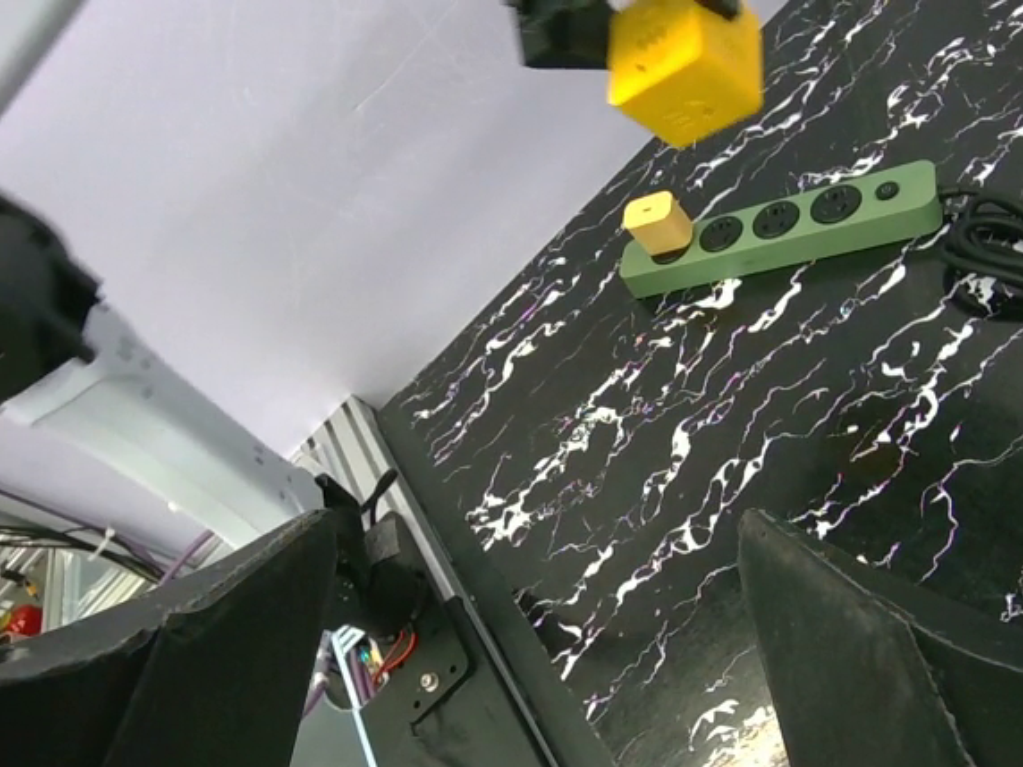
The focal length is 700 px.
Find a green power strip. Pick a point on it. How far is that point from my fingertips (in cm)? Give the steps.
Where the fingertips would meet: at (535, 528), depth ≈ 14.9 cm
Green power strip: at (884, 206), depth ≈ 49.0 cm
Ahead = object depth - fingertip depth = 49.0 - 14.9 = 34.1 cm
Right of the fingertips ≈ 24.2 cm
Down from the fingertips ≈ -18.2 cm
Distance = sqrt(ahead^2 + right^2 + down^2) = sqrt(34.1^2 + 24.2^2 + (-18.2)^2) = 45.6 cm
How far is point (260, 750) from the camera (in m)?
0.110
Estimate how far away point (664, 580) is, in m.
0.479
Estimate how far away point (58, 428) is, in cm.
36.4
